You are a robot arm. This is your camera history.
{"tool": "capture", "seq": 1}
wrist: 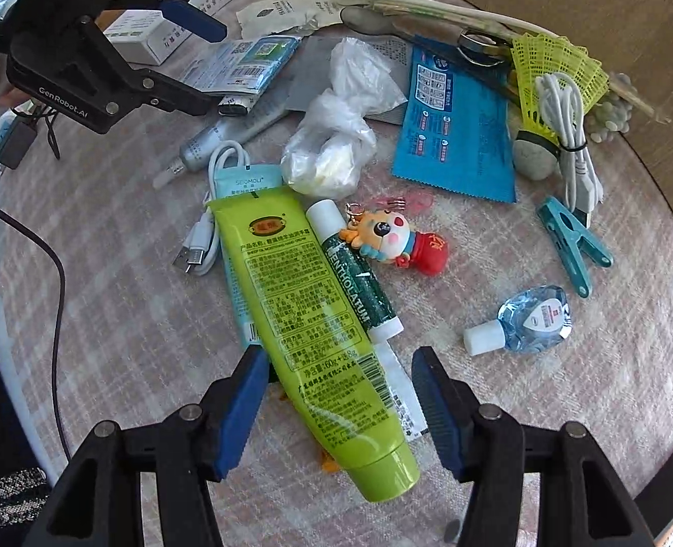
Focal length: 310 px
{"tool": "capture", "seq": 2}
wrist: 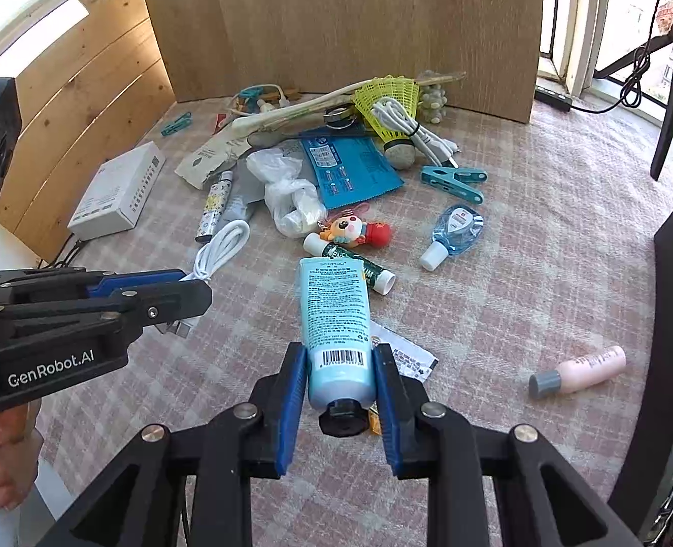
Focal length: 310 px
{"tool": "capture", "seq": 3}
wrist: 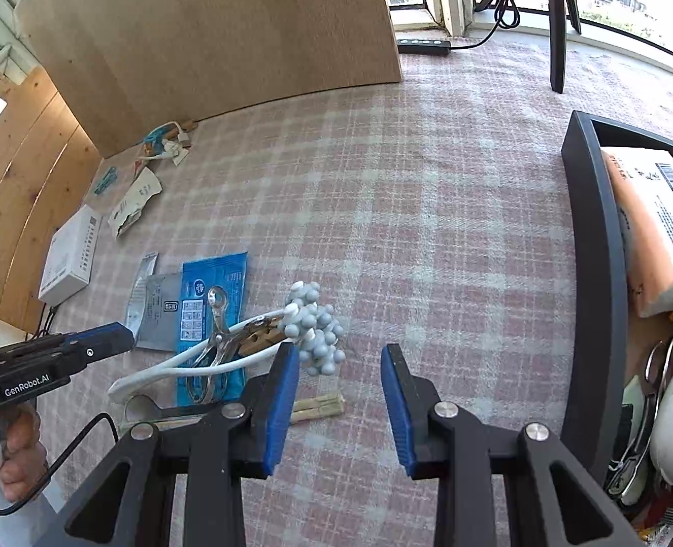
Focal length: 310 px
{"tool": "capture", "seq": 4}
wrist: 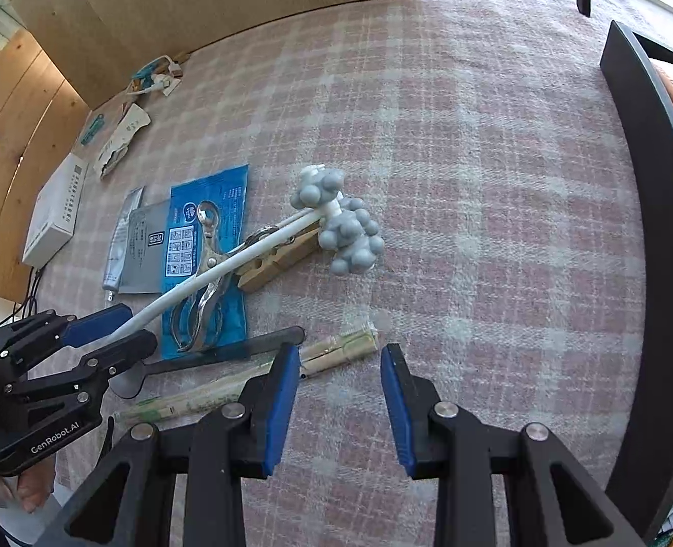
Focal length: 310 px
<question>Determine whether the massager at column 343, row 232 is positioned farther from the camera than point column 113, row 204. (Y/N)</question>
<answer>N</answer>
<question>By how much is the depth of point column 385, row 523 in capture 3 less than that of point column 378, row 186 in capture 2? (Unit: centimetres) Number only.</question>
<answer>10.0</answer>
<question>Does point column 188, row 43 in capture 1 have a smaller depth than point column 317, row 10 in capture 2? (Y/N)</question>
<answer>Y</answer>
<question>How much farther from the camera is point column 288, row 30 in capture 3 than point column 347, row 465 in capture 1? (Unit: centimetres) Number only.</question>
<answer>13.7</answer>
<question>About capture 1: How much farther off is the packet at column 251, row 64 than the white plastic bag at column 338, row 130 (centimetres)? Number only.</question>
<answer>2.0</answer>
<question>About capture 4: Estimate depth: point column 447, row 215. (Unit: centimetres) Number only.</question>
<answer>14.5</answer>
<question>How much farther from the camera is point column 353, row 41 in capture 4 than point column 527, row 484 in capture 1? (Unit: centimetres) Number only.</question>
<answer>8.1</answer>
